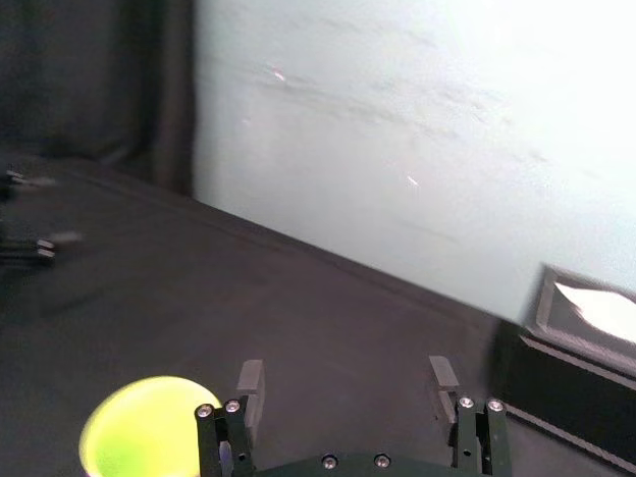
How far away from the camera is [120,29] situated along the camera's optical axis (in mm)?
731

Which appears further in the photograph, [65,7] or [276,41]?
[276,41]

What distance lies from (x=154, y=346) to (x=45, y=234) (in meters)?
0.286

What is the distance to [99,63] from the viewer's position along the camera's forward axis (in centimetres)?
73.6

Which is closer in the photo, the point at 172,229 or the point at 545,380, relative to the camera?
the point at 545,380

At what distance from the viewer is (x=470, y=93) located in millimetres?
651

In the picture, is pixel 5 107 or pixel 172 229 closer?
pixel 172 229

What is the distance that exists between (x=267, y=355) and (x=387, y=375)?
11.9cm

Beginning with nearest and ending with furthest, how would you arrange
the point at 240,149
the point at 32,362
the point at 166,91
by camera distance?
the point at 32,362
the point at 166,91
the point at 240,149

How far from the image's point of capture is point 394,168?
2.519 ft

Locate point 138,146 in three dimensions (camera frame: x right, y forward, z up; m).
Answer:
(-0.380, 0.848, 0.195)

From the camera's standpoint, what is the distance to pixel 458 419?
0.146 metres

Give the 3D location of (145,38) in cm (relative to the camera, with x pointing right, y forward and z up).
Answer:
(-32.9, 76.3, 38.2)

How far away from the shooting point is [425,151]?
0.724 metres

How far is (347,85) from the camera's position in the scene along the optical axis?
76.0cm

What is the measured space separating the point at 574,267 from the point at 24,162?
99.5 centimetres

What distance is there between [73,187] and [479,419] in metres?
0.740

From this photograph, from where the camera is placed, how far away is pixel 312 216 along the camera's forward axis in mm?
915

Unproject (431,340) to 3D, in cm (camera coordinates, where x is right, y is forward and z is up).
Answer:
(12.4, 43.4, -11.2)

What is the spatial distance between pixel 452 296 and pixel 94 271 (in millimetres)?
628

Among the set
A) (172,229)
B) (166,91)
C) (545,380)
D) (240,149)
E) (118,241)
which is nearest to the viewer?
(545,380)

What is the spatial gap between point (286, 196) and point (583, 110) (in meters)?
0.586

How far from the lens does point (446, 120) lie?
26.97 inches
